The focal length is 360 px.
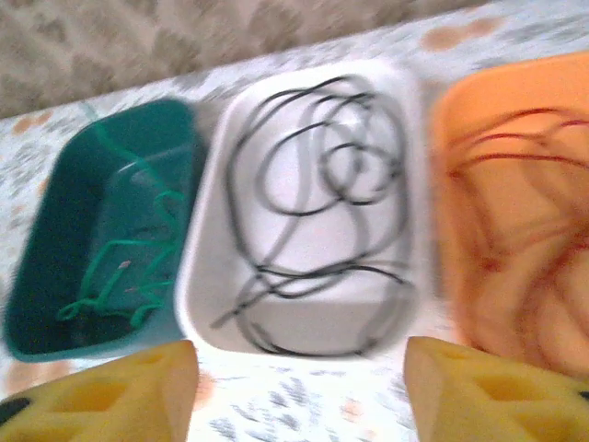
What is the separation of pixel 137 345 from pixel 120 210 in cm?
18.9

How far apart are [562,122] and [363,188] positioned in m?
0.16

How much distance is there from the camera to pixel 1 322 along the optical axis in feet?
0.91

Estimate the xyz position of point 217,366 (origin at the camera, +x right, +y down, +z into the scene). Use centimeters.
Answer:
(-6.2, 11.4, 27.9)

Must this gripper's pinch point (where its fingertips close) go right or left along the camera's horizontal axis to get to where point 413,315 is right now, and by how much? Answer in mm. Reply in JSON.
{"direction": "right", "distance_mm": 62}

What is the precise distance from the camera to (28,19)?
1.475ft

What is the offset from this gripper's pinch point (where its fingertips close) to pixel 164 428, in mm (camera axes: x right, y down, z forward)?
(-28, 7, -21)

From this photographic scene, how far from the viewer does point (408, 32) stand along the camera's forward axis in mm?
395

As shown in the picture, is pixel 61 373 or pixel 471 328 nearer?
pixel 471 328

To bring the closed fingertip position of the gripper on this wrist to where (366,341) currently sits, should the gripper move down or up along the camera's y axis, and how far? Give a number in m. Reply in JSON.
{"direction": "down", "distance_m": 0.049}

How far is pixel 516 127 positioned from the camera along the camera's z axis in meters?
0.28

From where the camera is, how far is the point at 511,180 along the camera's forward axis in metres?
0.27

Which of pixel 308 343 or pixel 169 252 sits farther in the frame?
pixel 169 252

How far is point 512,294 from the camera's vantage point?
23.7cm

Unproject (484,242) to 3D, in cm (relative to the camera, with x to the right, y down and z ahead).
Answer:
(13.5, 1.6, 25.8)

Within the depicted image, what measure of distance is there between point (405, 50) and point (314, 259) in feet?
0.83

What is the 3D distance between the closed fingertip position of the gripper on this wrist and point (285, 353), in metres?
0.18

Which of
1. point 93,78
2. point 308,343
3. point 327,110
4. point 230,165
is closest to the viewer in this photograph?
point 308,343

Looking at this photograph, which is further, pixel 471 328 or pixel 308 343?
pixel 308 343

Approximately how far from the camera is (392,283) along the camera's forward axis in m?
0.27

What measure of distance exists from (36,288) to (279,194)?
0.23 metres

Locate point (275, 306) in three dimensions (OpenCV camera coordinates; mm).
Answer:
(-17, 68, 285)

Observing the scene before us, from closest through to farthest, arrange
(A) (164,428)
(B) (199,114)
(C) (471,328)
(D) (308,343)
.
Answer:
(A) (164,428) → (C) (471,328) → (D) (308,343) → (B) (199,114)

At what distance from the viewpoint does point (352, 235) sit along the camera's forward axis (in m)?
0.29

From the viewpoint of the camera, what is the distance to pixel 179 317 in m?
0.23

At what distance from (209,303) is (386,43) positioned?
0.33 metres

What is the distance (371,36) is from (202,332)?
0.37m
